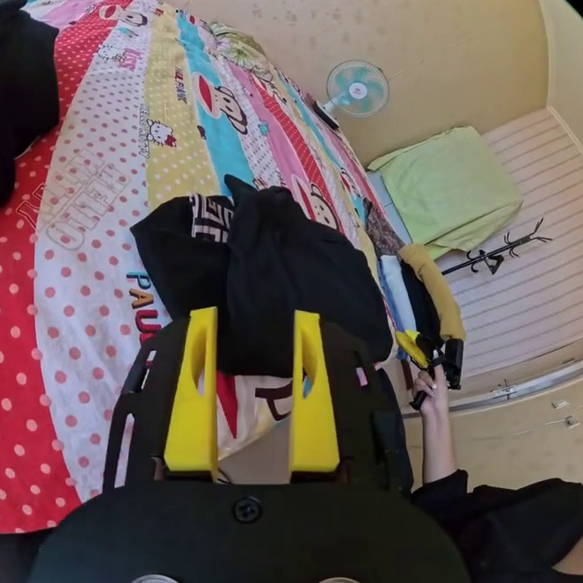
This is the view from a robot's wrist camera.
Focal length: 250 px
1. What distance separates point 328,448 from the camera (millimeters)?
About 63 millimeters
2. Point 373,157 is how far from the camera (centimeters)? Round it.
About 231 centimeters
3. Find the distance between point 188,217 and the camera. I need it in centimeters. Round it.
About 25 centimeters
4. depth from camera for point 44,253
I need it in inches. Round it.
About 5 inches
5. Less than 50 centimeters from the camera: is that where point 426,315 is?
No
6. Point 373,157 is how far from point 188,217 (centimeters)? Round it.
About 261 centimeters
